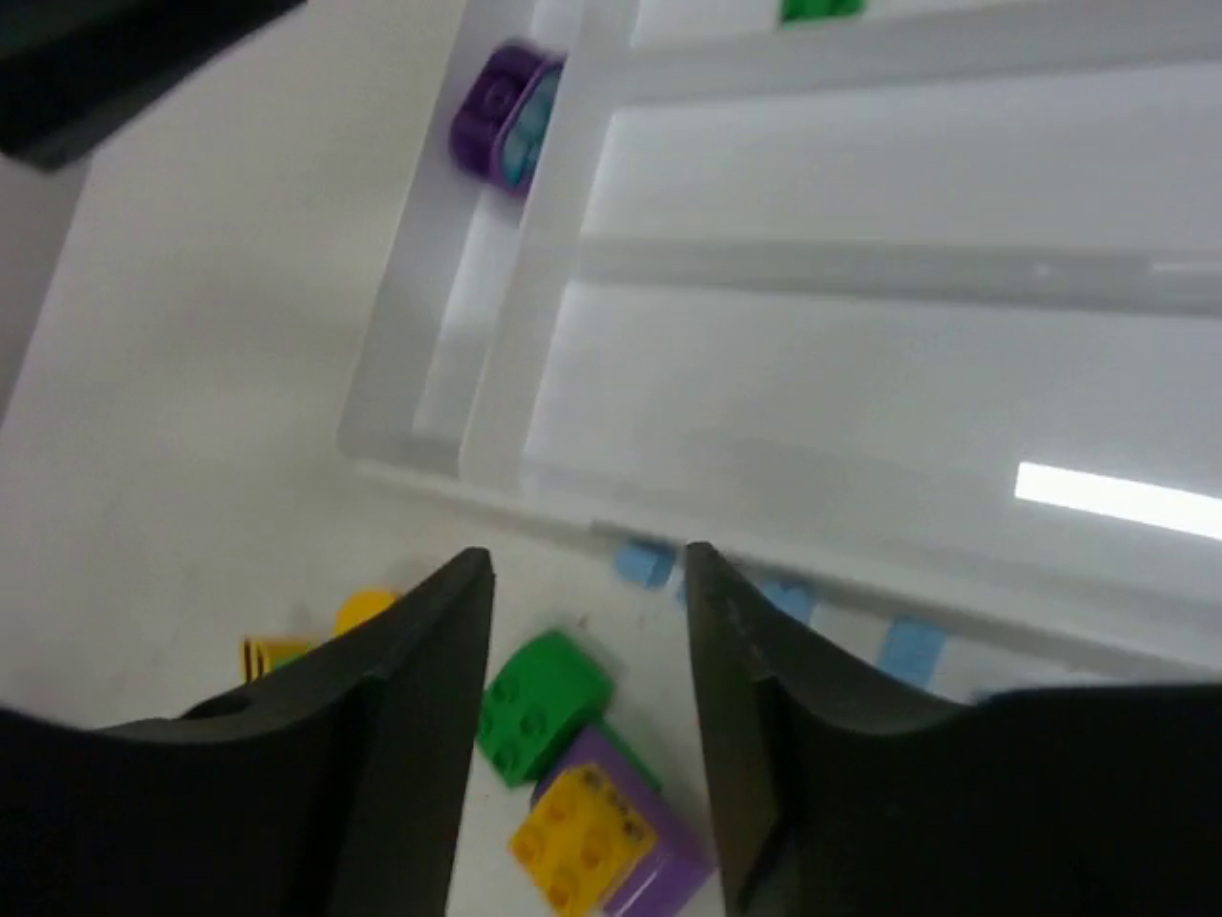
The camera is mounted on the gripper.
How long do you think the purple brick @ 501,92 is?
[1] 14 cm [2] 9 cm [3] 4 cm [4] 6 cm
4
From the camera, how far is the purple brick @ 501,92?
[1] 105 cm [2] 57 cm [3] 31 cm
3
